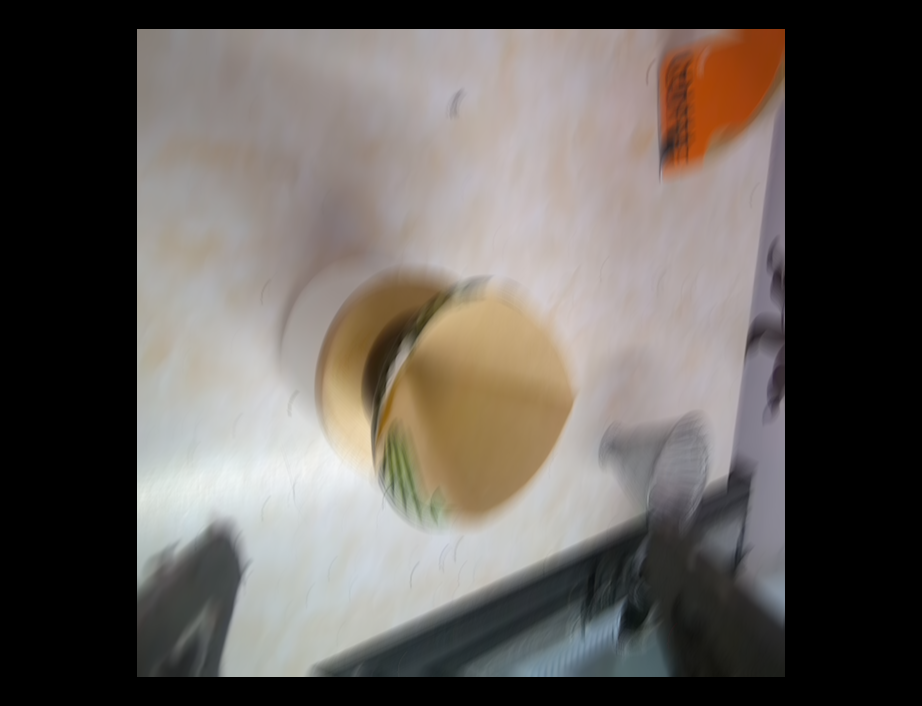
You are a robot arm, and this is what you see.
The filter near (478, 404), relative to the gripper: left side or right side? I'd say right.
